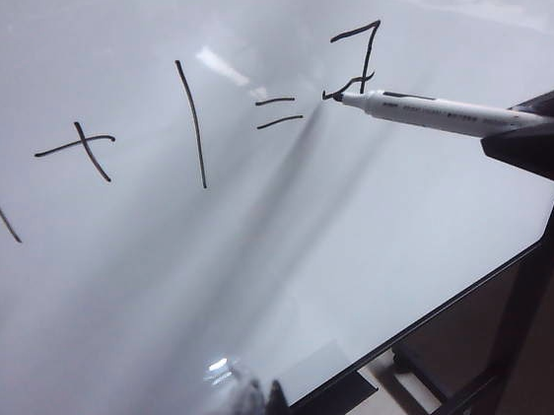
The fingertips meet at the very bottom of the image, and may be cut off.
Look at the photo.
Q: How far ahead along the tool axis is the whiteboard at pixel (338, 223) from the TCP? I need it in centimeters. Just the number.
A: 22.9
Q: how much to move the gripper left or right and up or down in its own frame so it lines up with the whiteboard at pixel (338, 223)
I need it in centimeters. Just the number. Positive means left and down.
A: (-3.2, 8.7)
